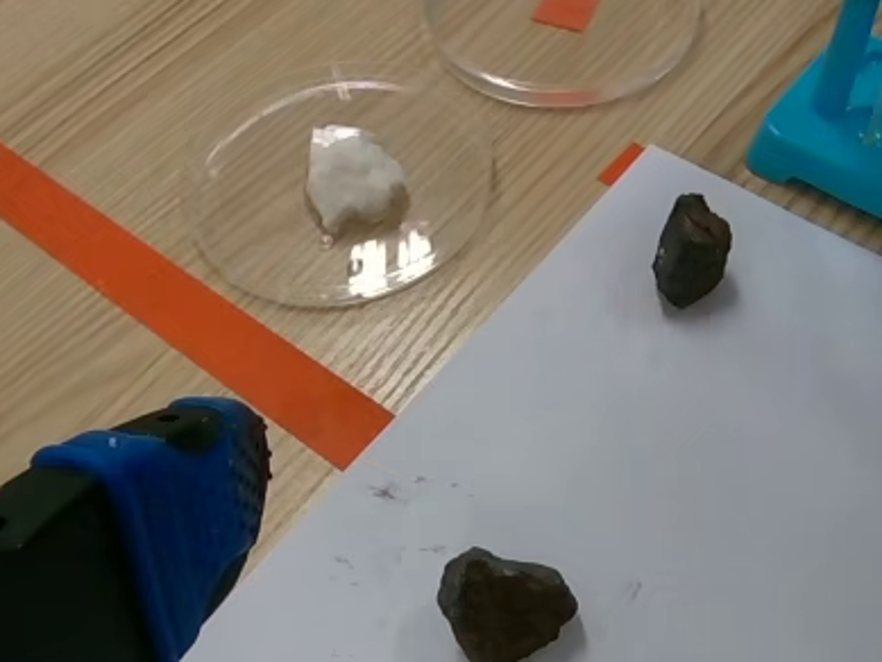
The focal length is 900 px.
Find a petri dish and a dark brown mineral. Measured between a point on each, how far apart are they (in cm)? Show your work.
Petri dish: pixel (481, 3), depth ≈ 30.6 cm
Dark brown mineral: pixel (506, 606), depth ≈ 18.2 cm
Offset across the image ≈ 18.5 cm
Depth offset = 30.6 − 18.2 = 12.4 cm
Straight-line distance = √(offset across the image² + depth offset²) = √(18.5² + 12.4²) = 22.3 cm
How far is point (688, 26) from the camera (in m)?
0.29
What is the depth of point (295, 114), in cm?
28.3
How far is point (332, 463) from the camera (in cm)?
22.1
